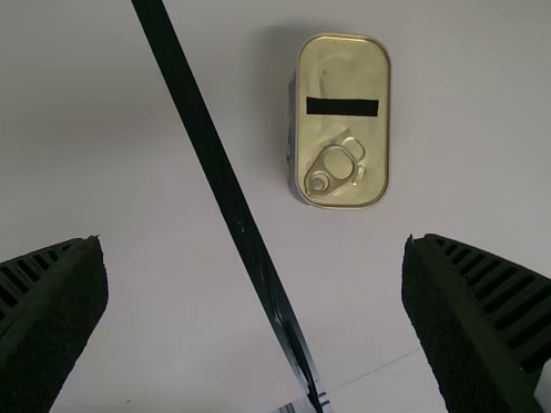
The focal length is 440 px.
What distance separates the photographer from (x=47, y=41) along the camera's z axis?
0.912 ft

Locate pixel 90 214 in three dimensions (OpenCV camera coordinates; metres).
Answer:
(-0.118, 0.005, 0.280)

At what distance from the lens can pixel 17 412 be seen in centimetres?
7.4

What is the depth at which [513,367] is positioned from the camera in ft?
0.218

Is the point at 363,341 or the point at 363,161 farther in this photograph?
the point at 363,341

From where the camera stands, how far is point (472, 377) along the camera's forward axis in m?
0.073

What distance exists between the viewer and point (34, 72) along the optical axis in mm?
277

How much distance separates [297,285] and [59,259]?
210 mm

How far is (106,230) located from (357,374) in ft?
0.642

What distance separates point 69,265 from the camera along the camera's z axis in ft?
0.327

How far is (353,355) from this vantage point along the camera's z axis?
0.300 meters

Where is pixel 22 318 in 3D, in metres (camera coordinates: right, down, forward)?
(-0.047, 0.021, 0.081)

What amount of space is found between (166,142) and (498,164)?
9.33 inches

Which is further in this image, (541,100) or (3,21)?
(541,100)

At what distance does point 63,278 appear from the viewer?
0.095m

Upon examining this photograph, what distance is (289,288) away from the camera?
0.970 feet

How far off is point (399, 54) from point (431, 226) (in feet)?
0.407

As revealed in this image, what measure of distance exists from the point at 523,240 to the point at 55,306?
0.325 m

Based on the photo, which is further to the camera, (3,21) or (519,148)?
(519,148)

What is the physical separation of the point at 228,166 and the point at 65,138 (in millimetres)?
104

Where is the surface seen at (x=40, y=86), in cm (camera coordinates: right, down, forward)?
(-14.8, -7.5, 27.7)
